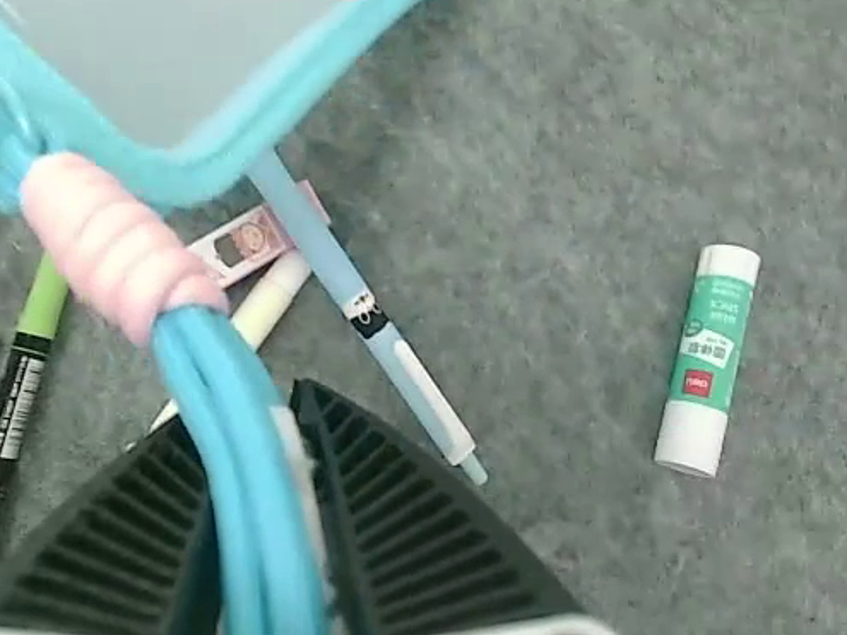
Operator: In the real world, how long is the glue stick?
Robot: Around 3.2 inches.
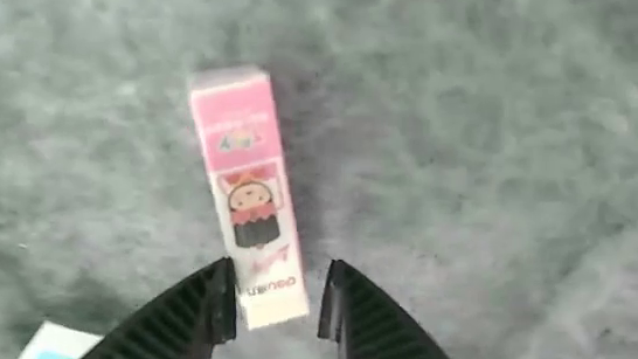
Operator: In the real world, how long is the pink eraser near x=234, y=109?
Robot: Around 2.5 inches.
